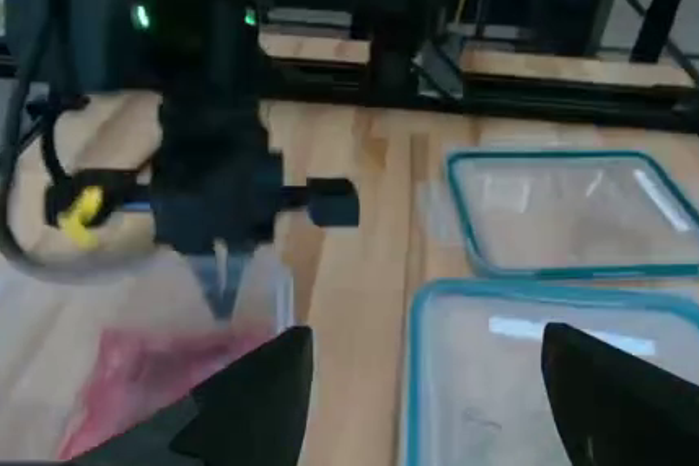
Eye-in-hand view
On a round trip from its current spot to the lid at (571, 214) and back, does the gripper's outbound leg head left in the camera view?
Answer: no
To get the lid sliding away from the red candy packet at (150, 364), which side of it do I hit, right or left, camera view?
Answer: left
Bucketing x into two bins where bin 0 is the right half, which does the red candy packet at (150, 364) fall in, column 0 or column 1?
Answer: column 1
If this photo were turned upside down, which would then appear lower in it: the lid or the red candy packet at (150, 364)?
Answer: the lid
